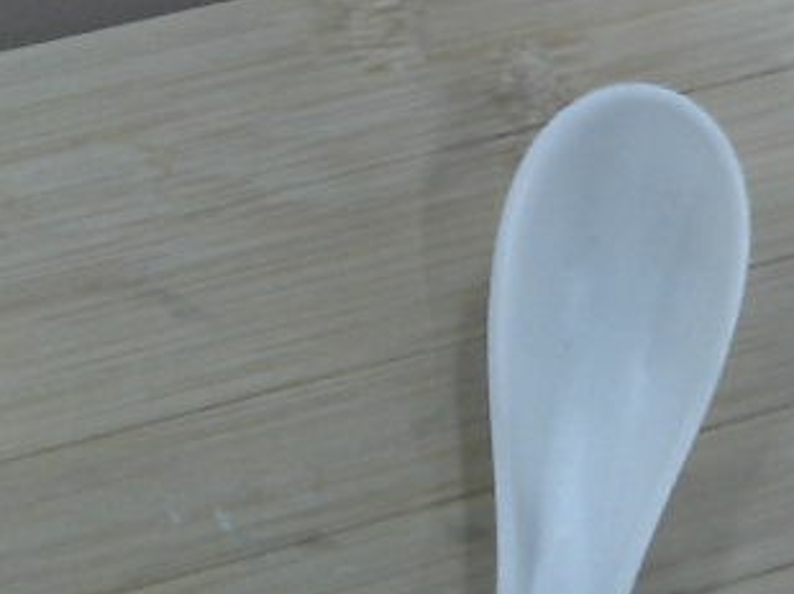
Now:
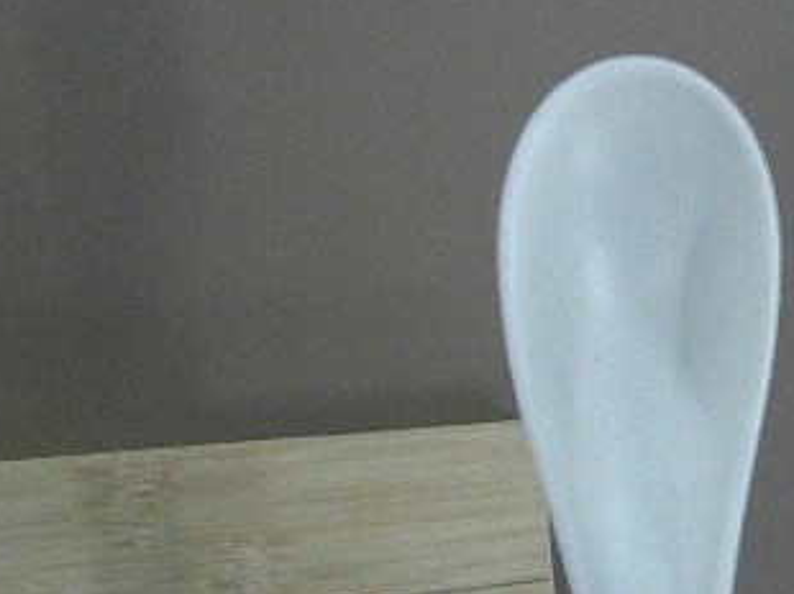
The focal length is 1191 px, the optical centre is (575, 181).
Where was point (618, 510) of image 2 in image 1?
moved
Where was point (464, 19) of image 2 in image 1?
out of view
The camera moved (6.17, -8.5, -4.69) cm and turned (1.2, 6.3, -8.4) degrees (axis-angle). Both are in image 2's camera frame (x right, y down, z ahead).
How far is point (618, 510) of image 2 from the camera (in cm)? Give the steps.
In image 1: it moved, so can't triangulate
Estimated depth ≈ 14.4 cm
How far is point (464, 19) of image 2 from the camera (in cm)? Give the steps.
In image 1: out of view, so can't triangulate
Estimated depth ≈ 29.1 cm
